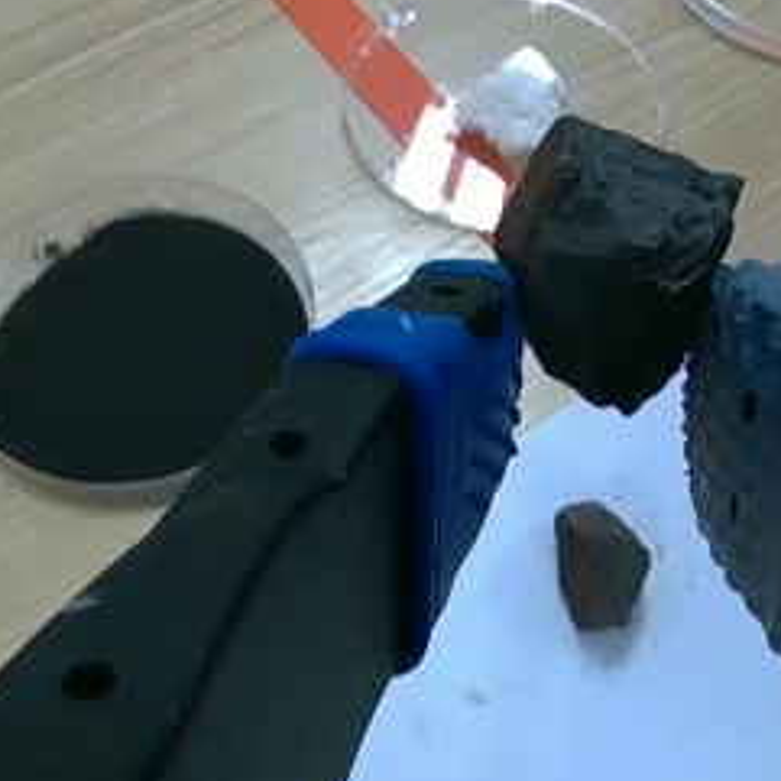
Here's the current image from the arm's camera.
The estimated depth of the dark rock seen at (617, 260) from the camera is 13.3cm.
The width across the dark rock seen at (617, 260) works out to 2.4cm.
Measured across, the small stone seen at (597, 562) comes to 1.9cm.
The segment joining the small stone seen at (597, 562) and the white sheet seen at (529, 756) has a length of 4.2cm.
